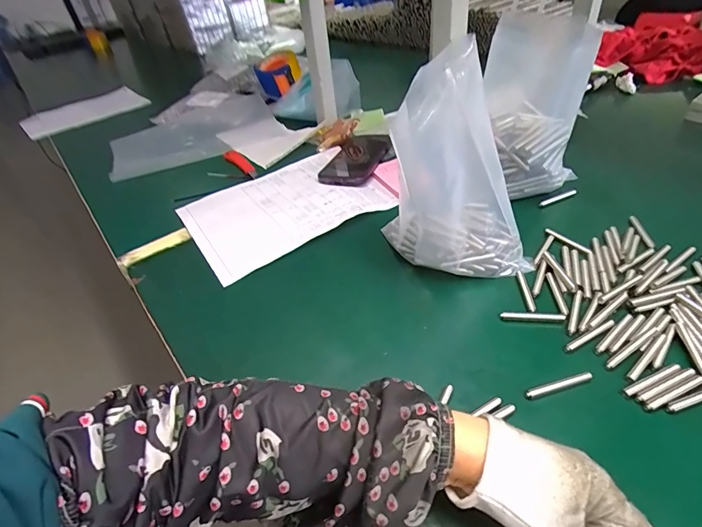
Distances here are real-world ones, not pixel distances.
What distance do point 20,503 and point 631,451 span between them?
37.5cm

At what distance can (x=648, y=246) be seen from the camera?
46.1 cm

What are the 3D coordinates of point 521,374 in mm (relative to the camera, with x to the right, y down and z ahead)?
(148, 96, 354)

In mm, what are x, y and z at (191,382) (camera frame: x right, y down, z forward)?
(-99, 74, 254)

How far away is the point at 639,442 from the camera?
30.7cm

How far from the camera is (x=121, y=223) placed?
106.8 cm

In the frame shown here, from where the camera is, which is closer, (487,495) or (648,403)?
(487,495)

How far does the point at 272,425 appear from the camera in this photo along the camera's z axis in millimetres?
243

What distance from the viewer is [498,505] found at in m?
0.228

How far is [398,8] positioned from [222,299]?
3.653 ft

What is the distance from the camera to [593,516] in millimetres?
223

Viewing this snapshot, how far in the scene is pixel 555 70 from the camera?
2.298 feet

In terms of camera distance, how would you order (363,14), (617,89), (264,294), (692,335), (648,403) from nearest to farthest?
(648,403)
(692,335)
(264,294)
(617,89)
(363,14)

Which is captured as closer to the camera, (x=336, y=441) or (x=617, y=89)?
(x=336, y=441)

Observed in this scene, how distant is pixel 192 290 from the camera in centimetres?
50.0

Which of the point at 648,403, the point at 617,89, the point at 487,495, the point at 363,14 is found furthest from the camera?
the point at 363,14

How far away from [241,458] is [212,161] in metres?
0.673

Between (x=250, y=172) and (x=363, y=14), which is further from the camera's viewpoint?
(x=363, y=14)

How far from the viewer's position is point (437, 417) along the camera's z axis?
245 mm

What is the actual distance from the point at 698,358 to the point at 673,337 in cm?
2.4

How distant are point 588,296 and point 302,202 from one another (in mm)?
392

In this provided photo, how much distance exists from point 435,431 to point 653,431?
0.198 meters

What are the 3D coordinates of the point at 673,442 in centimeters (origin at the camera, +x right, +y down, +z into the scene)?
(24.1, 13.3, 30.5)
